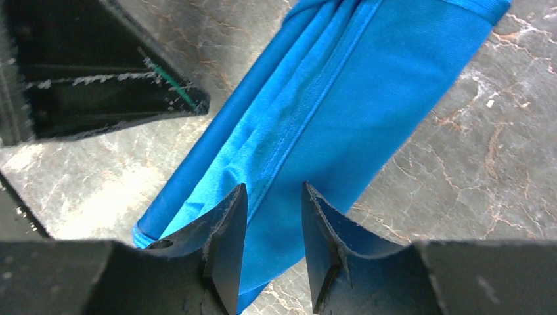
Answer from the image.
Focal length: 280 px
finger-to-cloth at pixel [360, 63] gap (centimetres):
8
